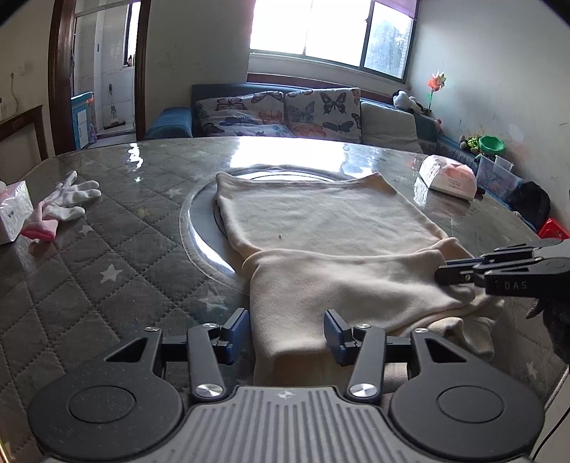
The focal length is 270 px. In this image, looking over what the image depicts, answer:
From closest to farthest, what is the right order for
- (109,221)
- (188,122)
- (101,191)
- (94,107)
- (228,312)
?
(228,312), (109,221), (101,191), (188,122), (94,107)

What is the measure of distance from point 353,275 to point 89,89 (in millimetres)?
4277

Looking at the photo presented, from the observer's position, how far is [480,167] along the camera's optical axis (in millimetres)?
1720

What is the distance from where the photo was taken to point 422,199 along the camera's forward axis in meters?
0.432

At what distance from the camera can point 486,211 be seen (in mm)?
470

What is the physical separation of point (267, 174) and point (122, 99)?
4.074 m

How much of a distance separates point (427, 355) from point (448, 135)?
9.891 feet

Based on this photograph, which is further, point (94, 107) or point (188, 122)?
point (94, 107)

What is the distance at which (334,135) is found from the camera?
1841 mm

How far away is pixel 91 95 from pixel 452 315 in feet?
12.537

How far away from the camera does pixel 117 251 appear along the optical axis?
0.232 meters

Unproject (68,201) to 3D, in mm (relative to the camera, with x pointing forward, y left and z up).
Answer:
(265, 296, 67)

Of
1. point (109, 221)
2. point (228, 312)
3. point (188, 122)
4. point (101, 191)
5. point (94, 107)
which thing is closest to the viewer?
point (228, 312)

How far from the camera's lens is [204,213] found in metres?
0.308

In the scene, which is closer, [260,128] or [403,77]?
[260,128]

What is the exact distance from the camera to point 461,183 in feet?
1.528

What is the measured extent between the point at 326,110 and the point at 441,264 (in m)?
1.860

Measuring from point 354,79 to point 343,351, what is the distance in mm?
3080

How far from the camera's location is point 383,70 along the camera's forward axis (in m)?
2.511

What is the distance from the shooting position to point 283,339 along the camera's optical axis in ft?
0.506

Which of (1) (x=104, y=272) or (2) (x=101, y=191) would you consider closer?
(1) (x=104, y=272)

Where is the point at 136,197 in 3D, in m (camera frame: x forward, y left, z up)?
(0.317, 0.206, 0.073)

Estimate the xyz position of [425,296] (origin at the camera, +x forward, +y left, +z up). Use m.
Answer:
(0.202, -0.118, -0.039)
